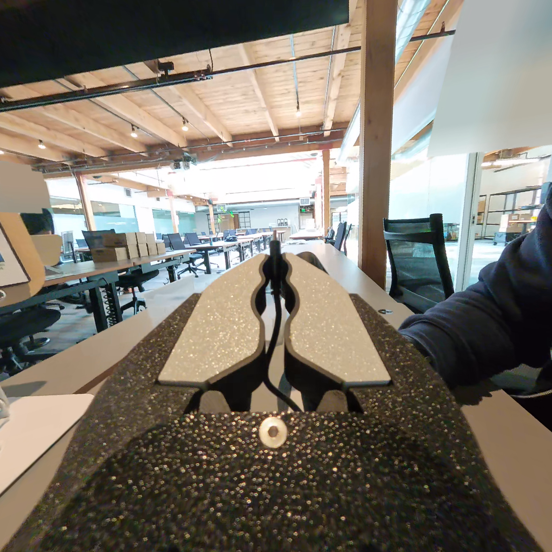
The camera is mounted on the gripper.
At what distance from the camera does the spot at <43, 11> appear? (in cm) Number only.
186
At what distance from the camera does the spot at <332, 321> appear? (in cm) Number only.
8
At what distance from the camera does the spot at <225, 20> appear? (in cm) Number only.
173
